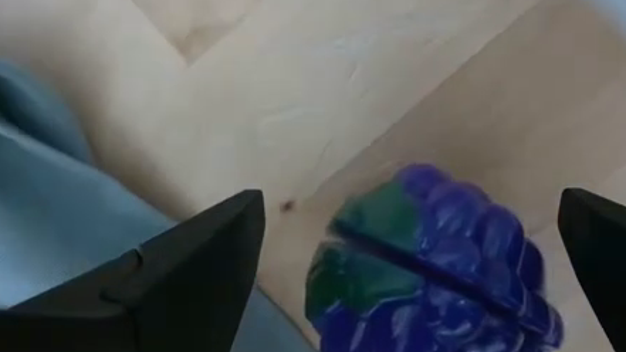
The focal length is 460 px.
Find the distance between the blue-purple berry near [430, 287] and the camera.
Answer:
8.0cm
